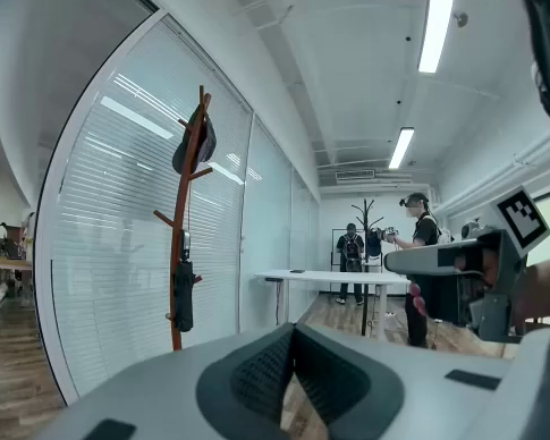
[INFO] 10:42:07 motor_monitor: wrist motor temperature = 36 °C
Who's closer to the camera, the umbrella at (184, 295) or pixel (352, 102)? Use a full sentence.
In the comparison between the umbrella at (184, 295) and pixel (352, 102), the closer to the camera is the umbrella at (184, 295).
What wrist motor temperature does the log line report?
The log line reports a wrist motor temperature of 36 °C.
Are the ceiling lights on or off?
Switched on
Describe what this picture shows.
A wide-angle view past a gripper's dark jaws shows a bright office-like room with a glass partition, a wooden coat stand holding a cap and a folded umbrella, a white table, and two people in dark clothes at the back.
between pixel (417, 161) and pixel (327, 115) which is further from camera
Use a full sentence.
Of pixel (417, 161) and pixel (327, 115), the one with the larger depth is pixel (417, 161).
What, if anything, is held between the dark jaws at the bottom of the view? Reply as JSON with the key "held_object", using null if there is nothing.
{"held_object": null}
